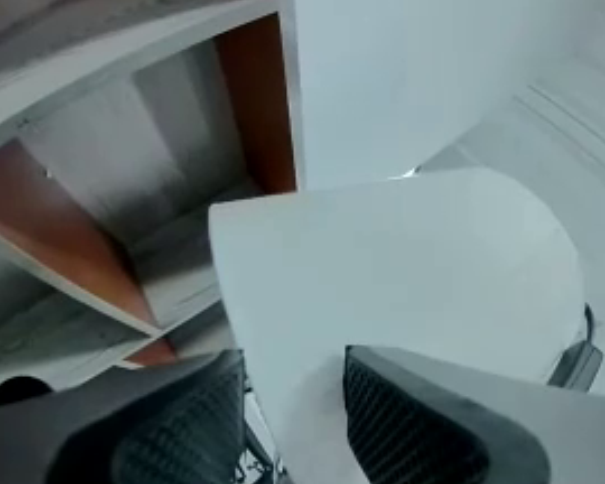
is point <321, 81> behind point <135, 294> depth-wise yep
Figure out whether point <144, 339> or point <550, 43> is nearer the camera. Point <144, 339>, I think.
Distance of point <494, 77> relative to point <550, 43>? They're about 37.9 cm apart.
